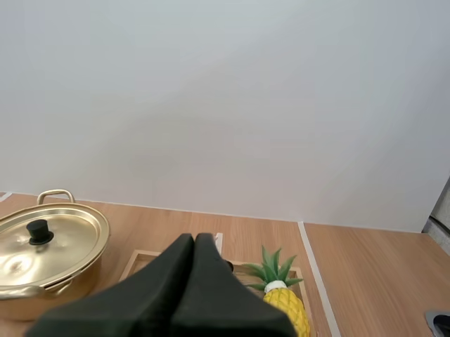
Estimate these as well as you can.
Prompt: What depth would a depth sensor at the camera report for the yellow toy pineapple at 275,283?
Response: 0.349 m

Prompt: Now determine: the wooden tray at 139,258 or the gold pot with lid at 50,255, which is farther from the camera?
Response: the wooden tray

